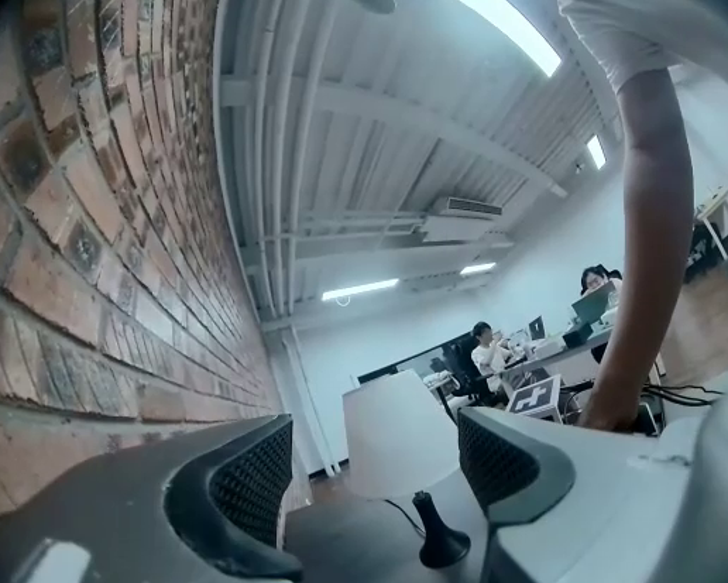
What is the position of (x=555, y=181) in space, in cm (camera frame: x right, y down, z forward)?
(342.2, -205.4, 281.9)

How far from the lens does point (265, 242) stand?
6.084 ft

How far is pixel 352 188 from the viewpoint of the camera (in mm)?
2191

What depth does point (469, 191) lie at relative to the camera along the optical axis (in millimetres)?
2796

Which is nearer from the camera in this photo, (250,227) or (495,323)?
(250,227)

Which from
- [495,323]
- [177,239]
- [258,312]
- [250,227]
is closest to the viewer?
[177,239]

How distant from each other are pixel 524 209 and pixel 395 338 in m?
3.805

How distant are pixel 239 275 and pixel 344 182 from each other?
4.554ft

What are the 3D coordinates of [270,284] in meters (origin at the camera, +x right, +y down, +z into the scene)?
(-1.242, -0.101, 2.694)

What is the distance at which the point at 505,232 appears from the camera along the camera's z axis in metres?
4.298

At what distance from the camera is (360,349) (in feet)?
12.694

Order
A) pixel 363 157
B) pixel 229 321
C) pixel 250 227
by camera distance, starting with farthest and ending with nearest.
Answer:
pixel 250 227, pixel 363 157, pixel 229 321

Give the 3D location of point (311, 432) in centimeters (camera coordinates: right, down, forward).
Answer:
(-87.8, 229.0, 300.5)

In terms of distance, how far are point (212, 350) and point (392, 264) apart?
3369 millimetres

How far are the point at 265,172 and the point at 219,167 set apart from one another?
0.368 meters

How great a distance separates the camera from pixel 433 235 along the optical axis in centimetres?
298.7

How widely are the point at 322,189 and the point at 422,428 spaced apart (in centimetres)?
226.3

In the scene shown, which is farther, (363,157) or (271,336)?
(271,336)

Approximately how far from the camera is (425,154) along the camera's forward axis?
6.689 ft

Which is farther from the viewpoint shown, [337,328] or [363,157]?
[337,328]

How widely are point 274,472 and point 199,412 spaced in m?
0.396

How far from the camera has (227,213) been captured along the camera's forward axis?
1309 millimetres

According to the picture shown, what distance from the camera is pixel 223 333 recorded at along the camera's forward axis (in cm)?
68.6
